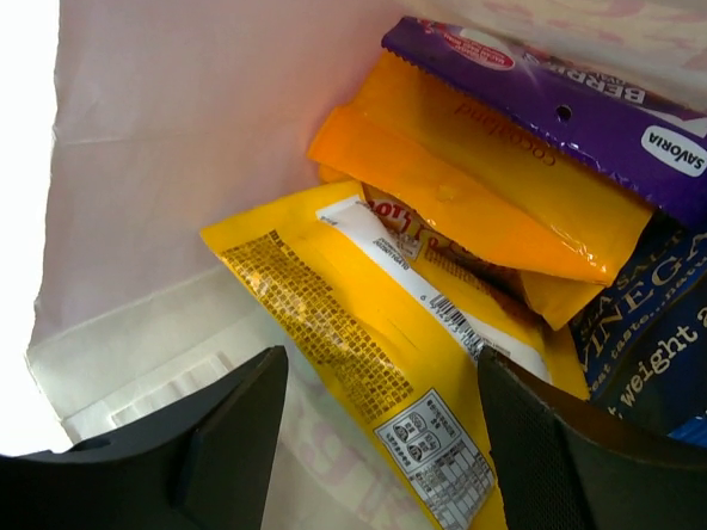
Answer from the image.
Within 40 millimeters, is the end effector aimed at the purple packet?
no
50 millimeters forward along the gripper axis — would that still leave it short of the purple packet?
no
